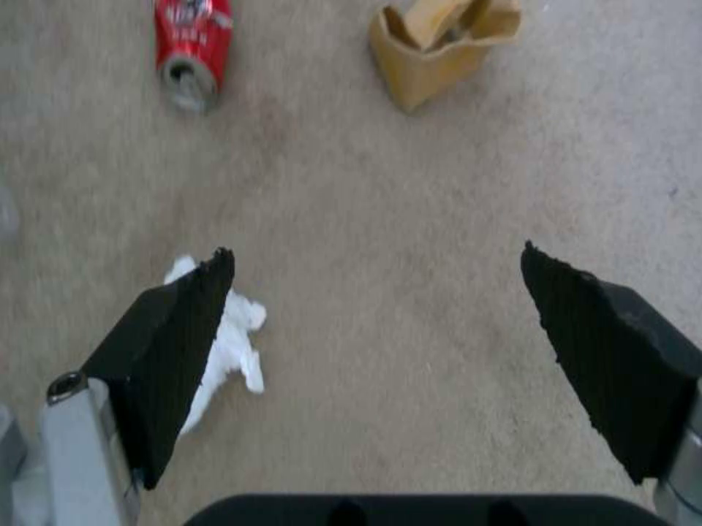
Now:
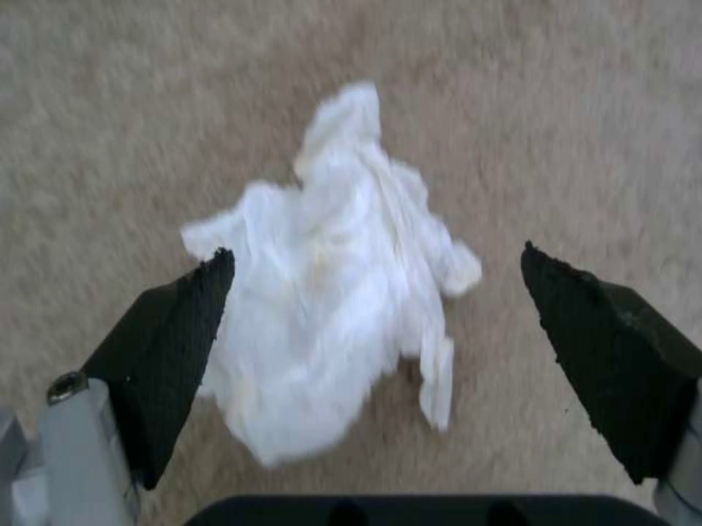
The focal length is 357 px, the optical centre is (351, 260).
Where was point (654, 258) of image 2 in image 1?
[355, 259]
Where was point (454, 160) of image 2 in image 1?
[247, 256]
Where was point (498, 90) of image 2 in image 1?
[264, 204]
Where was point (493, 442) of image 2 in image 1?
[291, 385]
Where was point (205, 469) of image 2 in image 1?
hidden
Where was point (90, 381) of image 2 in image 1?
on the gripper
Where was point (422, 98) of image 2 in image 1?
[224, 230]
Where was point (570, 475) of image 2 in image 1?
[328, 381]
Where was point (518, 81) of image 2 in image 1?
[274, 194]
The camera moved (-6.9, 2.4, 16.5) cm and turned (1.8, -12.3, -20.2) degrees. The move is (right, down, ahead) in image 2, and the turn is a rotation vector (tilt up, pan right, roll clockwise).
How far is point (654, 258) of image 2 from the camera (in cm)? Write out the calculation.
In image 1: (355, 259)
Lens distortion: small
Corrected for the turn = (355, 259) rotated by (-1.8, 12.3, 20.2) degrees = (430, 285)
Shift in x = 430 − 654 = -224 px
Pixels from centre = 430 − 351 = 79 px
Depth = (focal length × move right − pixels from centre × move ahead) / shift = (357 × (-6.9) − 79 × 16.5) / (-224) = (-2463.3 − 1303.5) / (-224) = -3766.8 / (-224) = 16.8 cm
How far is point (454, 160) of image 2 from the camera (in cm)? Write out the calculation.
In image 1: (247, 256)
Lens distortion: small, but non-square pixels can throw off triangulation
Depth by eye ≈ 17.1 cm
